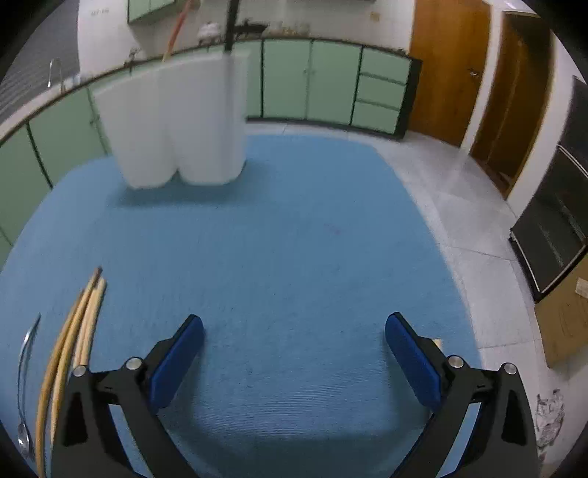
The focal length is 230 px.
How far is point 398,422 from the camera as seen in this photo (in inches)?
3.59

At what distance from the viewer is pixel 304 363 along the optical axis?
0.117 metres

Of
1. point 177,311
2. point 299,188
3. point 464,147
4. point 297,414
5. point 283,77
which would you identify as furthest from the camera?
point 464,147

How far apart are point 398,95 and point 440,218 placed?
3.687 feet

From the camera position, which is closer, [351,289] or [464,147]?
[351,289]

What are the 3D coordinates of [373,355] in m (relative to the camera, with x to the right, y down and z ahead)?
(0.048, 0.063, 0.120)

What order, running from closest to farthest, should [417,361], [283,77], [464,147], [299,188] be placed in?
[417,361] → [299,188] → [283,77] → [464,147]

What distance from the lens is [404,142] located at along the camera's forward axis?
5.609 ft

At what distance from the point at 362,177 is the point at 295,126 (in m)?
1.743

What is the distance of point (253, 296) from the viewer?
14.3 cm

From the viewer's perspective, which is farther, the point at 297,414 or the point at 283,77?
the point at 283,77

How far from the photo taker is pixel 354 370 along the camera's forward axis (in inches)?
4.49

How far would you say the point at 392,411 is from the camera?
0.316 feet

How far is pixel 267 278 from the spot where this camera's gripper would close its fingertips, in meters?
0.035

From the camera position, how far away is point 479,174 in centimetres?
155.7

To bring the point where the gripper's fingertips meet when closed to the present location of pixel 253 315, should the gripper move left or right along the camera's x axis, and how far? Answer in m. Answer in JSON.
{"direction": "left", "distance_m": 0.026}

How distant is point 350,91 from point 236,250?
6.086 feet

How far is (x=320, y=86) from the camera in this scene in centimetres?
144.5

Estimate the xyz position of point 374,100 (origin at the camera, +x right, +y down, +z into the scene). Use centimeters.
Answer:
(64.9, -121.9, 144.7)

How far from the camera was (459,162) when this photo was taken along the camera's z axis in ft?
5.353

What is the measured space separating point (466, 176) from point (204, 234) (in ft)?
6.929

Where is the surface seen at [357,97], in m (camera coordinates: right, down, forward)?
(0.507, -1.236, 1.461)

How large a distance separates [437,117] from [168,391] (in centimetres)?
285.2

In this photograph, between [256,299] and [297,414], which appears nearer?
[297,414]

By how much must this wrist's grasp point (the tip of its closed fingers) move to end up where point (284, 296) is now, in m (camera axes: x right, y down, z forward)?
(-0.007, -0.007, 0.016)

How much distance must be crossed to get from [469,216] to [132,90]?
1.572 meters

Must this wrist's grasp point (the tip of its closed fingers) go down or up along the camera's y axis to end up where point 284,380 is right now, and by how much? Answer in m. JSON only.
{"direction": "down", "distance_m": 0.035}
